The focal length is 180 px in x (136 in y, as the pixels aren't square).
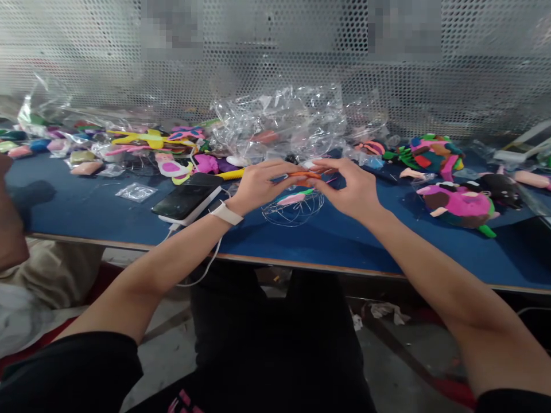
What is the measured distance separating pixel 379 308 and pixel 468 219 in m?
0.917

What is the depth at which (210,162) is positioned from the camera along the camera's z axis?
0.491 metres

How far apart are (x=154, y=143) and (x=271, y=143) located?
320 millimetres

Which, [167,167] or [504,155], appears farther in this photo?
[504,155]

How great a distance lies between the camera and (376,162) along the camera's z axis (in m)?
0.483

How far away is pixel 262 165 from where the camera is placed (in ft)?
0.904

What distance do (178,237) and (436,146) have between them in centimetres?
64.3

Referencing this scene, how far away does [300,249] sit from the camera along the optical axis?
1.100ft

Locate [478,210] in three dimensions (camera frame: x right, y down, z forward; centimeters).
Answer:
(40.7, 1.1, 36.1)

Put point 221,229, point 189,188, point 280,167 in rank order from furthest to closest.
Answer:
point 189,188 > point 221,229 > point 280,167

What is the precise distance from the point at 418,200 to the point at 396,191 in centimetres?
5.4

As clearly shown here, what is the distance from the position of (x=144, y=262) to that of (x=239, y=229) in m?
0.169

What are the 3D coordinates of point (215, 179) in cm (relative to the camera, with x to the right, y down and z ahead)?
(-14.4, -8.7, 42.5)

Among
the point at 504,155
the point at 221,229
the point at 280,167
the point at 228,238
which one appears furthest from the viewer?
the point at 504,155

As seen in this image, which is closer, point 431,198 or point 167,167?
point 431,198

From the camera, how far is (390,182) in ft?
1.492

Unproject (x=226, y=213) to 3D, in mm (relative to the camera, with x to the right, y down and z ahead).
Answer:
(-82, 16, 295)

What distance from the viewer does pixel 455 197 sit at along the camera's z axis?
371 mm

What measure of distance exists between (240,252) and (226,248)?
2.9cm

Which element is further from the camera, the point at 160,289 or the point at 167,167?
the point at 167,167

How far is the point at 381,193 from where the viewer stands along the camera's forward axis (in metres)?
0.438

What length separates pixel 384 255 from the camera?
1.062 ft

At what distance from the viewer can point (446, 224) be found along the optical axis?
38.1cm
